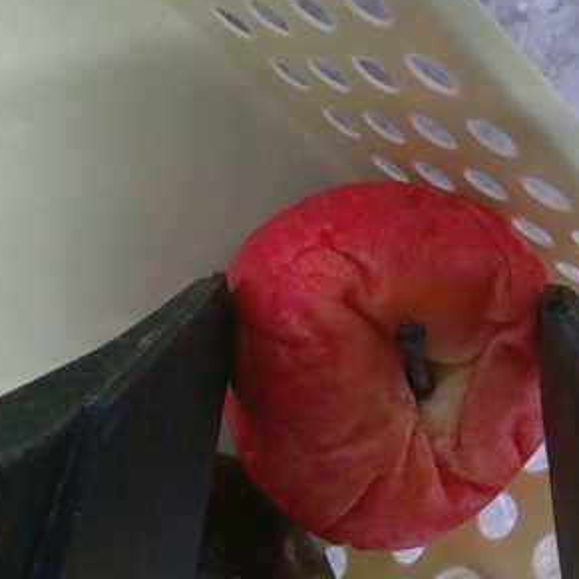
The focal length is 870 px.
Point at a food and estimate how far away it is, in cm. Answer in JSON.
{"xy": [385, 277], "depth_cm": 13.4}
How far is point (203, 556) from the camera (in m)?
0.138
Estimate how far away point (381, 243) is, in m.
0.135
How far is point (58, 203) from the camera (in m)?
0.164
